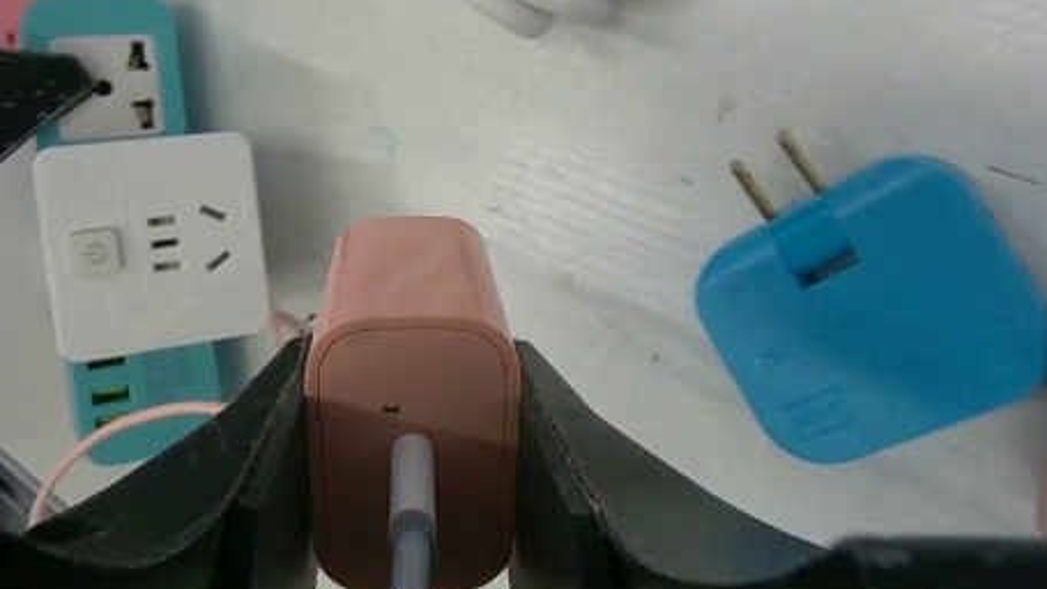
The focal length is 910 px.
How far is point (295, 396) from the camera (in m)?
0.117
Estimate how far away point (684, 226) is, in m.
0.234
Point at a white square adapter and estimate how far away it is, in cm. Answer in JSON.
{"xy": [153, 219], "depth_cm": 25.6}
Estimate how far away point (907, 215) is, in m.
0.190
